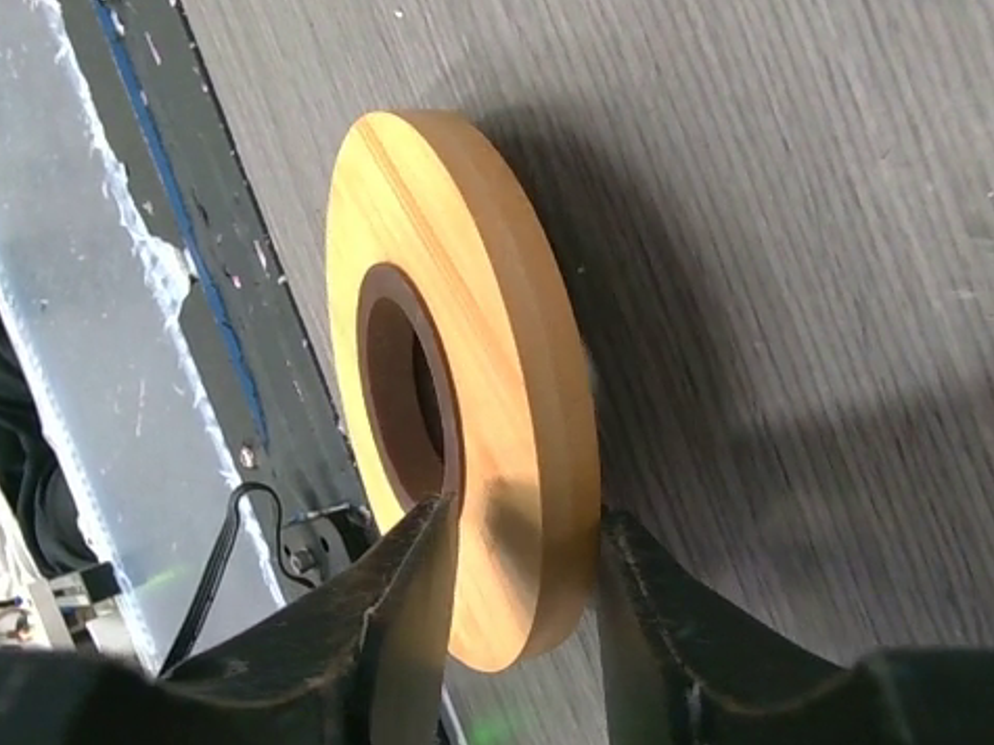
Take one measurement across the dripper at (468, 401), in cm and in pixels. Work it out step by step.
True size ≈ 10.2 cm
Endpoints: (415, 112), (516, 660)
Apparent size = √((516 − 415)² + (660 − 112)²) = 557 px
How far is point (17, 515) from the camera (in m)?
1.05
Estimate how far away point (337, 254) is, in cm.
19.1
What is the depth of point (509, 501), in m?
0.14
